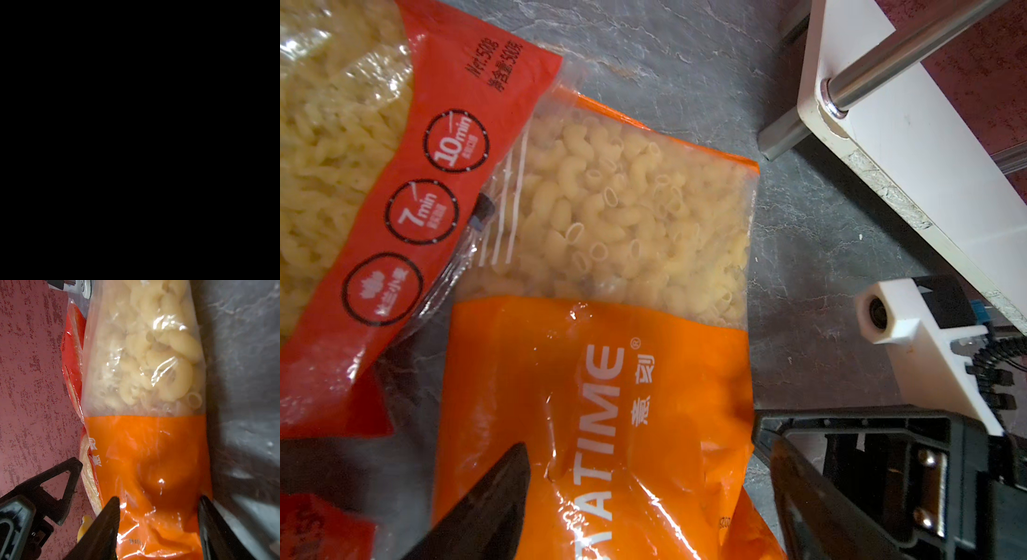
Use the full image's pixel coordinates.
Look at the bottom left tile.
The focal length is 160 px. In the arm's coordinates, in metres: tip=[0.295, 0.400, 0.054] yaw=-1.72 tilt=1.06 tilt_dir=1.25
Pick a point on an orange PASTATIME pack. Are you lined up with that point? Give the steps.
Orange PASTATIME pack: at (145, 444)
Where the gripper would land, going straight down: (154, 505)
Error right in the picture: about -0.011 m
Error up in the picture: about 0.033 m
Picture right, in the arm's axes = (cos(yaw), sin(yaw)) = (cos(-1.72), sin(-1.72)) = (-0.149, -0.989)
Picture up, in the arm's axes = (-sin(yaw), cos(yaw)) = (0.989, -0.149)
Move = error right * picture right + error up * picture up = -0.011 * (-0.149, -0.989) + 0.033 * (0.989, -0.149) = (0.034, 0.006) m
New position = tip + move = (0.295, 0.400) + (0.034, 0.006) = (0.329, 0.406) m
Length of the move = sqrt(0.034^2 + 0.006^2) = 0.035 m
Lined up (within 0.02 m)? 0.035 >= 0.02, so no
